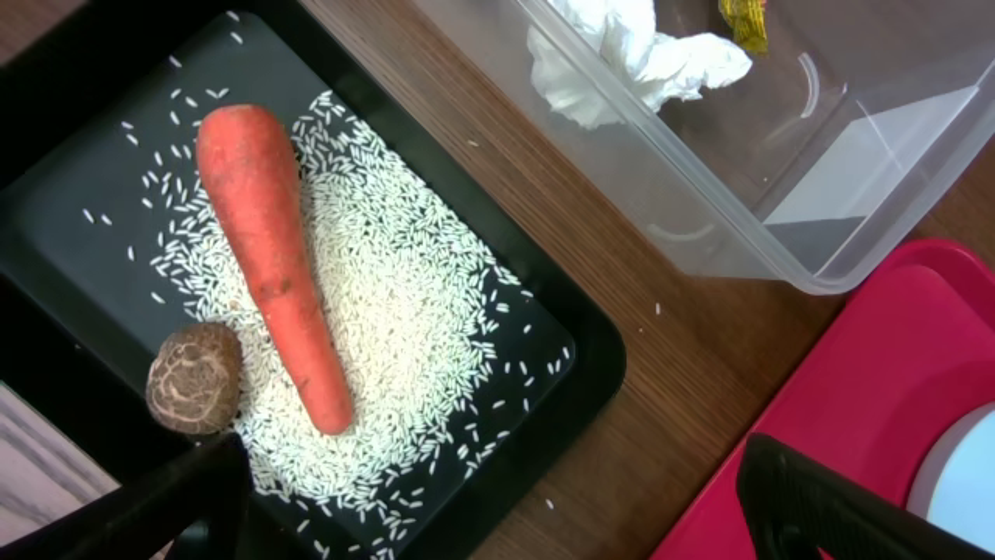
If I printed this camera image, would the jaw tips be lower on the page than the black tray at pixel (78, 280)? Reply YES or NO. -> YES.
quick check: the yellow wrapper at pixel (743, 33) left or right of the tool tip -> right
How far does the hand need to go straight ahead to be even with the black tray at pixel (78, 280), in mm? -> Approx. 132 mm.
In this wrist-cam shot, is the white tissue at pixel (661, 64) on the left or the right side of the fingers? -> Right.
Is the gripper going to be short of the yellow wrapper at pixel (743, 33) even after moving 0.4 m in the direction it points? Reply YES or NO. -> NO
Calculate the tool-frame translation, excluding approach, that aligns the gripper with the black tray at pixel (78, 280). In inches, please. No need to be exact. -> It's 7 in to the left and 1 in down.
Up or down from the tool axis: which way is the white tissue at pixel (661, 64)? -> It's up.
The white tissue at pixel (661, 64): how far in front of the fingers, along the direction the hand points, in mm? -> Still 188 mm.
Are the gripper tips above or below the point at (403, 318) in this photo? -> In the photo, the gripper tips are below the point at (403, 318).
